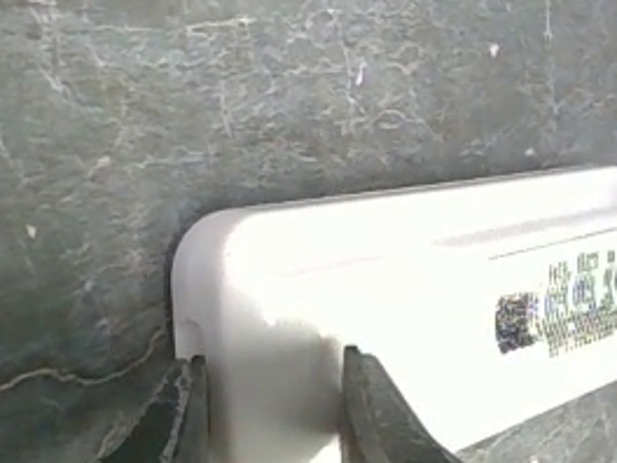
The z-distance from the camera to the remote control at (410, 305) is 16 centimeters.
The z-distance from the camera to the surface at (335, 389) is 16 centimeters.
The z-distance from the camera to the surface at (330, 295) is 15 centimeters.
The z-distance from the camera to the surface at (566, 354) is 20 centimeters.
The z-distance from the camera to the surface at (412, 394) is 17 centimeters.
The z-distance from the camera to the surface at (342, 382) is 15 centimeters.
